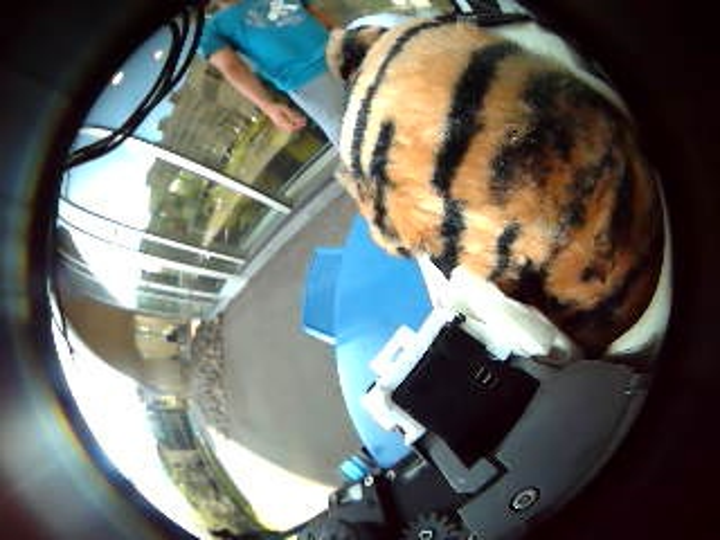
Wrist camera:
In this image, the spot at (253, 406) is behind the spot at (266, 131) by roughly 80 cm.
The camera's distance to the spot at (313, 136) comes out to 124 cm.
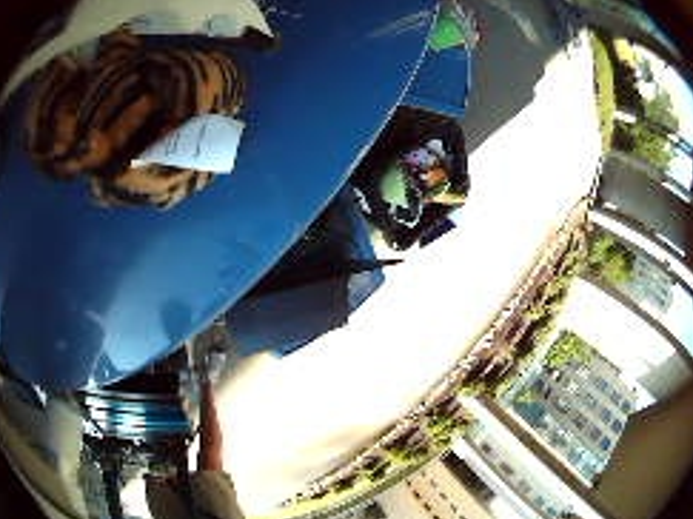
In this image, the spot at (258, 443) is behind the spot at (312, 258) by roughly 109 cm.
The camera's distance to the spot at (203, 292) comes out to 17 cm.
